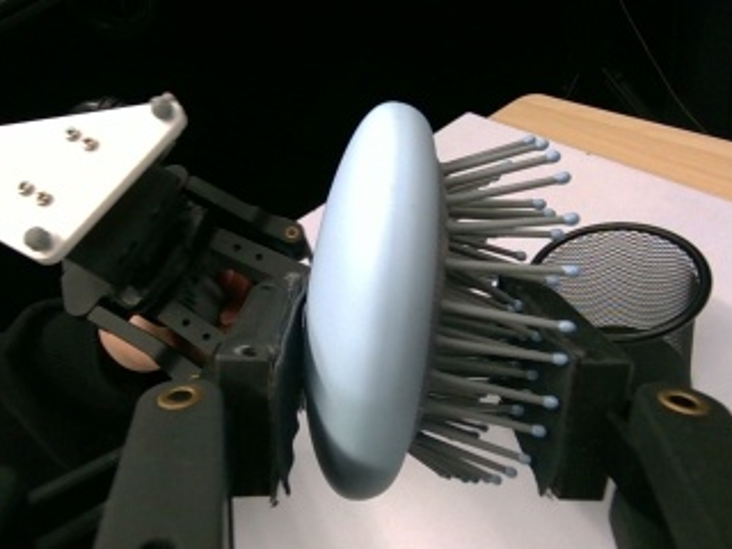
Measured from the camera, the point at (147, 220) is 18.7 centimeters away.
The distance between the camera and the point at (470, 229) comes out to 9.4 centimeters.
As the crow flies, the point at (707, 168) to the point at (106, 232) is 51.7 centimeters.
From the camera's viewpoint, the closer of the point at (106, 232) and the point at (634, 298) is the point at (106, 232).
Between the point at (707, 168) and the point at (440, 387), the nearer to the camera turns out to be the point at (440, 387).
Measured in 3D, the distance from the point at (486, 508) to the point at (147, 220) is 25.4 centimeters.
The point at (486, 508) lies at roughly 30.4 centimeters from the camera.
